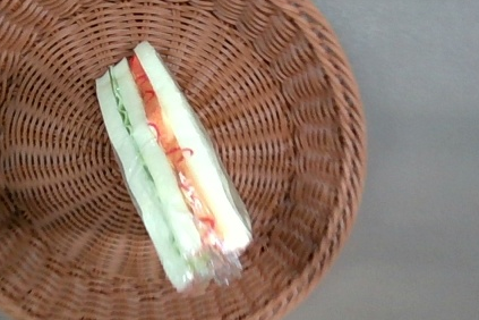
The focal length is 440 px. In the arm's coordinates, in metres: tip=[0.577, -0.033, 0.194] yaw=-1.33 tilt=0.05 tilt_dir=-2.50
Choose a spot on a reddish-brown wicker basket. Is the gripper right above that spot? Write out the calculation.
Reddish-brown wicker basket: at (32, 210)
Where the gripper would land: (175, 231)
Gap right in the image ~ -0.113 m
Gap up in the image ~ -0.019 m (measured parallel to the ground, though from here the point appears above the landing spot)
Image right, in the arm's axes = (cos(yaw), sin(yaw)) = (cos(-1.33), sin(-1.33)) = (0.238, -0.971)
Image up, in the arm's axes = (-sin(yaw), cos(yaw)) = (0.971, 0.238)
Move = gap right * image right + gap up * image up = -0.113 * (0.238, -0.971) + (-0.019) * (0.971, 0.238) = (-0.045, 0.105) m
Goal = tip + move = (0.577, -0.033) + (-0.045, 0.105) = (0.532, 0.072) m
Length of the move = sqrt((-0.045)**2 + 0.105**2) = 0.114 m
Lined up (within 0.02 m)? 0.114 >= 0.02, so no
